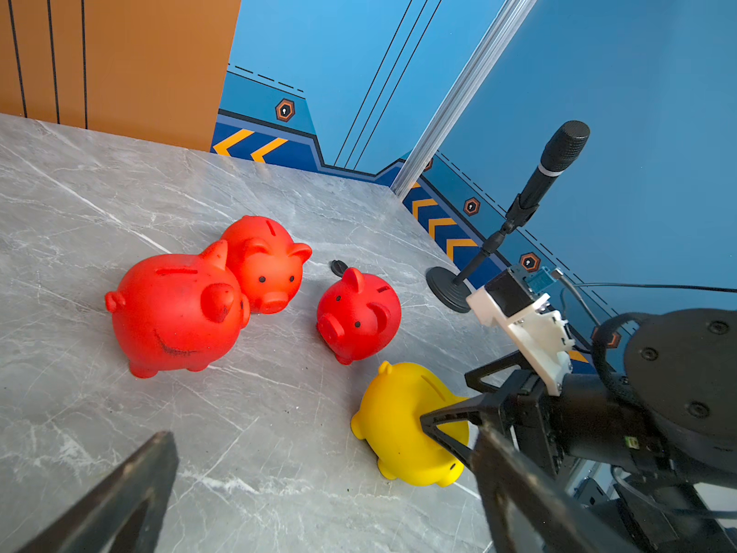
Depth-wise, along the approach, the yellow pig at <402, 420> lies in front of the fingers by fifteen centimetres.
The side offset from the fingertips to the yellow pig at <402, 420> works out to seven centimetres to the right.
